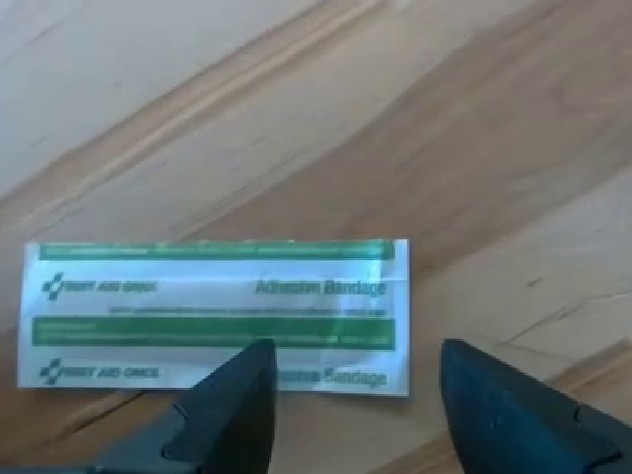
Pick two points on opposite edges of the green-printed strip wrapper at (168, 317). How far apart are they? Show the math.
Real size ~ 9.3 cm
Edges: (22, 317), (407, 317)
Size in pixels = 407 - 22 = 385 px
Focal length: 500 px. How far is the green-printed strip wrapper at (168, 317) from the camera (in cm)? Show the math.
Distance from the camera = focal length * real size / size in pixels = 500 * 9.3 / 385 = 12.1 cm
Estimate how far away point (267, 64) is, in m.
0.12
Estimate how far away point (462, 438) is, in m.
0.09
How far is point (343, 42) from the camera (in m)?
0.11
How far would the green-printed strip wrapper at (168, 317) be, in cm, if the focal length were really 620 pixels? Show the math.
Distance from the camera = focal length * real size / size in pixels = 620 * 9.3 / 385 = 15.0 cm
